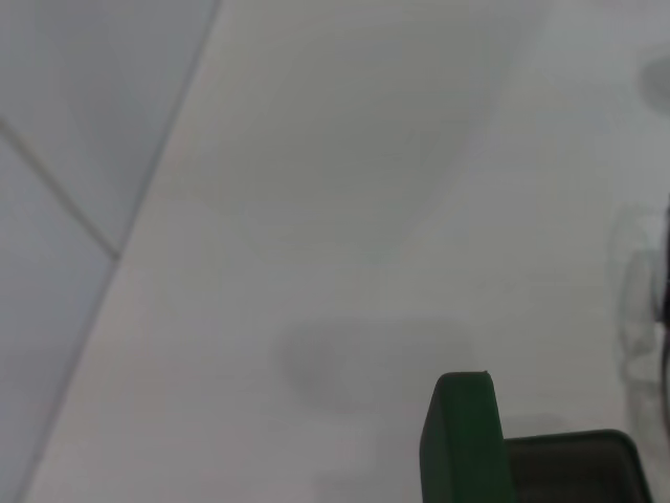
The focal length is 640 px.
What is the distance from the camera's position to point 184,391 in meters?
0.40

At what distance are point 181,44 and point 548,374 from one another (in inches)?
16.23

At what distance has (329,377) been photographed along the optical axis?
1.252 feet

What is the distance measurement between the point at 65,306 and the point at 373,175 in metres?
0.23

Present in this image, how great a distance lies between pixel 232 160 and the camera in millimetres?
506

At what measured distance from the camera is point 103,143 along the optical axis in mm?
459

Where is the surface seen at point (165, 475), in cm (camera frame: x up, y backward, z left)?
(-12.8, -37.3, 9.4)

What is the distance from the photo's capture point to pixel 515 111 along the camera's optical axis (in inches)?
17.90

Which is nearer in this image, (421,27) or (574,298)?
(574,298)

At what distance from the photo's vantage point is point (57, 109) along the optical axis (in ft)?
1.36

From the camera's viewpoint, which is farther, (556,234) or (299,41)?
(299,41)

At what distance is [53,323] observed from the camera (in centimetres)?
40.6

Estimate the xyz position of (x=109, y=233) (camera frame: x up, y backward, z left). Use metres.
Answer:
(0.015, -0.459, 0.156)

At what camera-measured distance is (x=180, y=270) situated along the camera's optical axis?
0.46m

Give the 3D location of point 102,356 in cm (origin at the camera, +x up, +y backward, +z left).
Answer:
(-6.9, -42.9, 15.1)

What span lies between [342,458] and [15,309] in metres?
0.21

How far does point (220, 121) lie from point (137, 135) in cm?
7.2

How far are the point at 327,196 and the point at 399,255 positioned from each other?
0.08 meters

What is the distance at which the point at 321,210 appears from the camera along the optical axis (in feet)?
1.50

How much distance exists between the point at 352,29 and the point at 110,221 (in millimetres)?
267

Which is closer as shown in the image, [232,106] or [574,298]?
[574,298]
